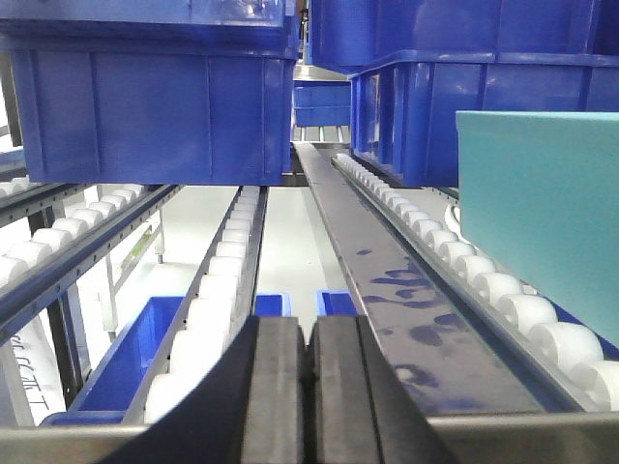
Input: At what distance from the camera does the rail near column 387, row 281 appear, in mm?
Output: The rail near column 387, row 281 sits about 296 mm away.
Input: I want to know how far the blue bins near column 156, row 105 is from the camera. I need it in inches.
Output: The depth is 22.1 in.
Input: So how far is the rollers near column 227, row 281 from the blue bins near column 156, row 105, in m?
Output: The distance is about 0.319 m.
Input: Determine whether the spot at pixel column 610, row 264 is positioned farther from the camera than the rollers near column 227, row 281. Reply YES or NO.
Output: NO
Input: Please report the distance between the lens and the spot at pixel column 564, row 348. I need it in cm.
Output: 23.3 cm or so.
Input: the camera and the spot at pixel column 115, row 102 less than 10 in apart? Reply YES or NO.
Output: NO
